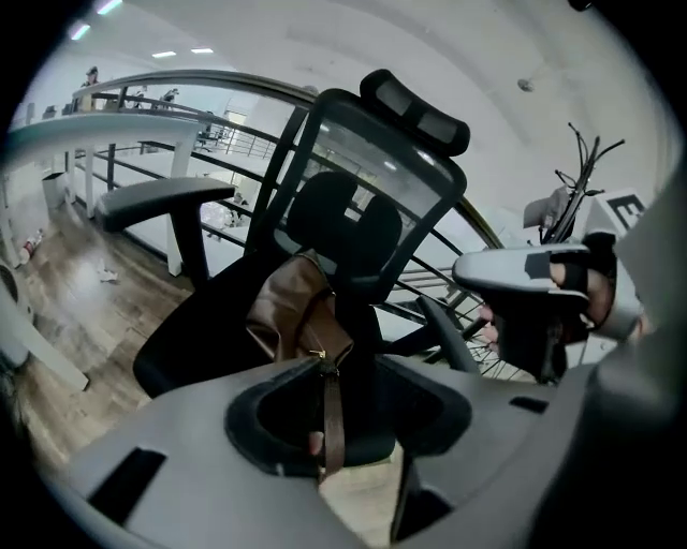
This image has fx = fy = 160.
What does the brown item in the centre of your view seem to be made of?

It seems to be made of leather or imitation leather.

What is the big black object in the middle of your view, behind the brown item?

An office chair with a headrest

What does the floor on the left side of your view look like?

It is a brown floor that looks like wooden planks.

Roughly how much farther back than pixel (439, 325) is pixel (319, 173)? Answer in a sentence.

The additional distance from the camera to pixel (319, 173), beyond pixel (439, 325), is 85 mm.

